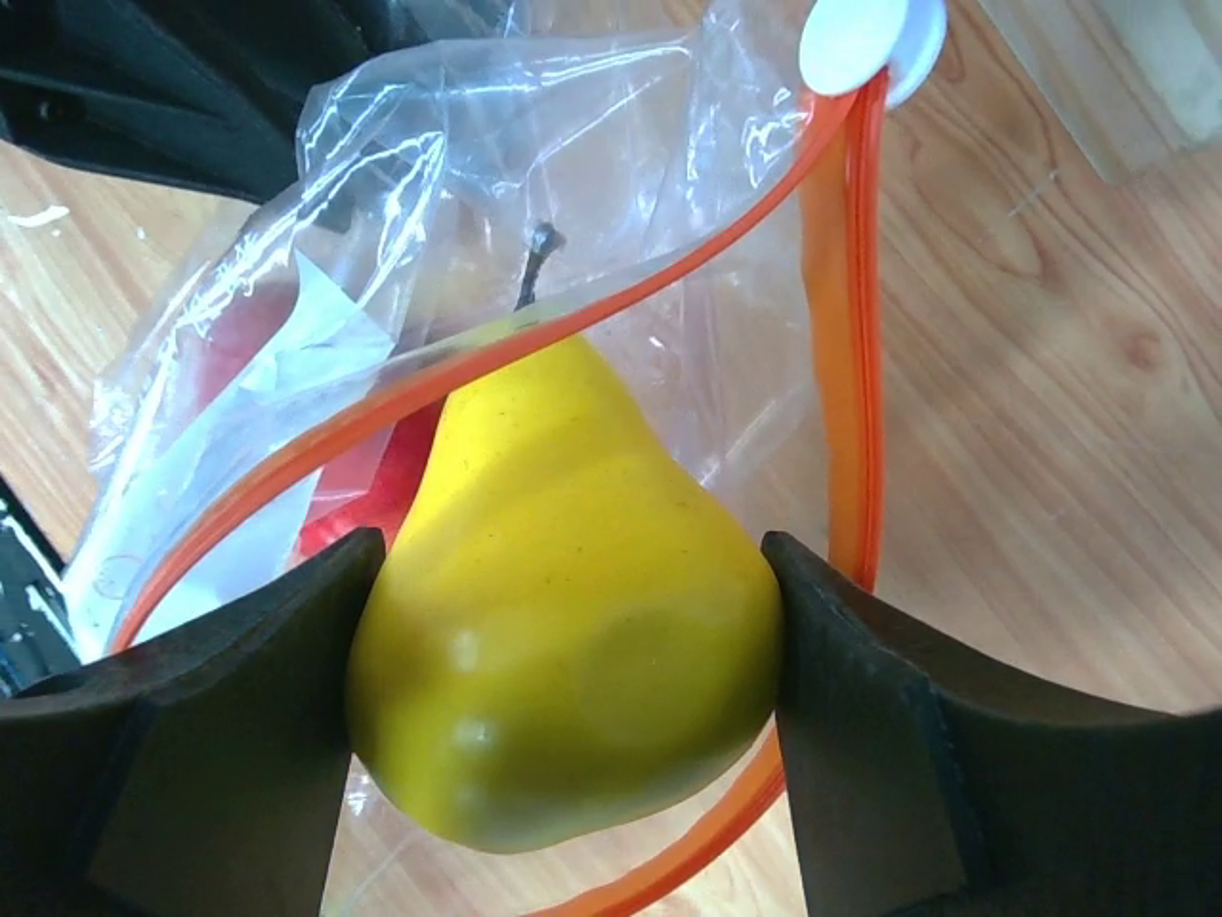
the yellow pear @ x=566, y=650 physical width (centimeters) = 7
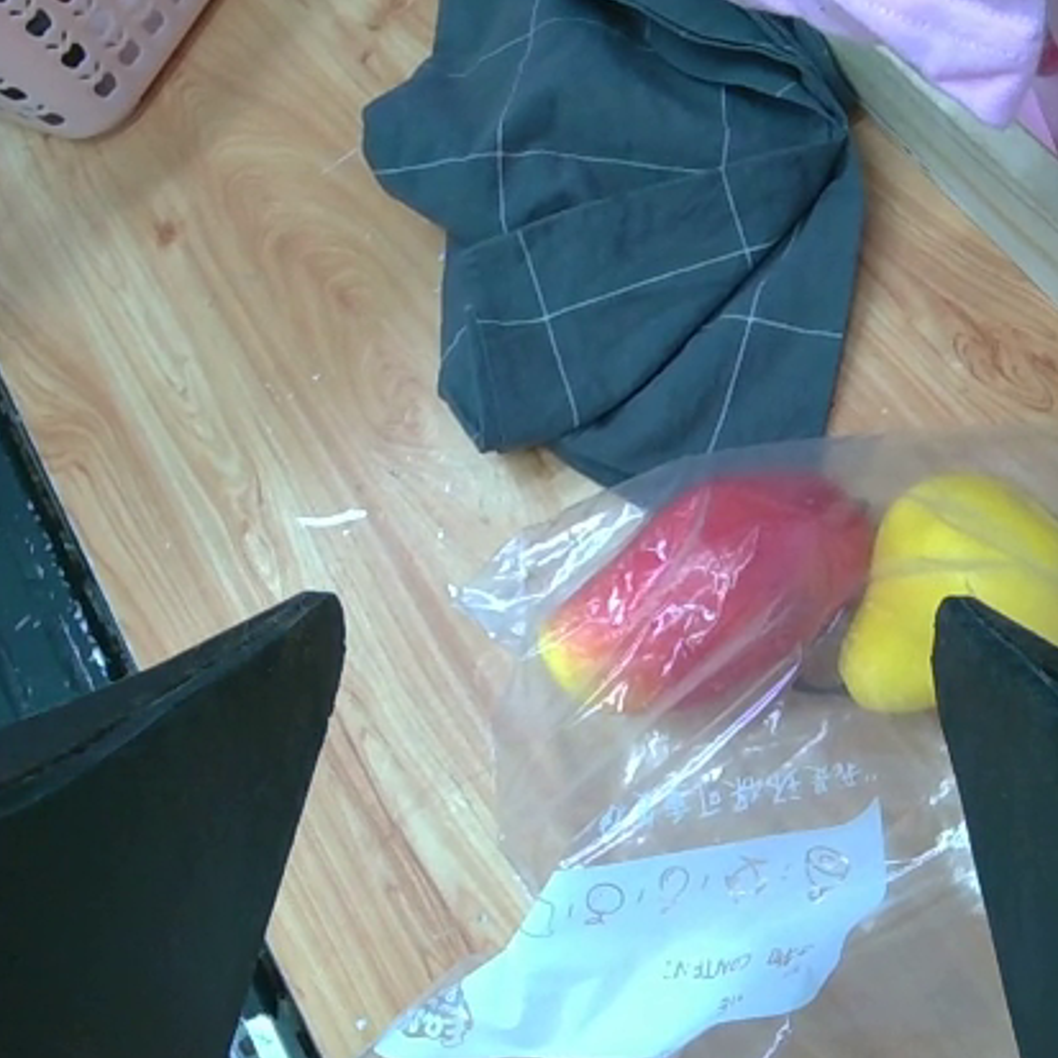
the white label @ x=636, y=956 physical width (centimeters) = 4
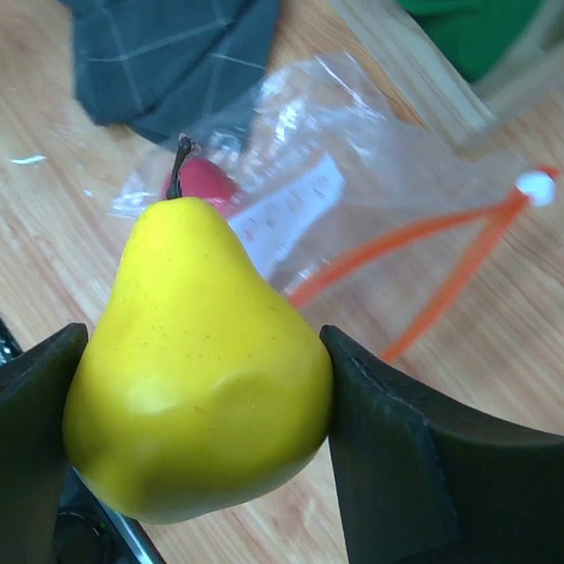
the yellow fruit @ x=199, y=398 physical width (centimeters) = 7
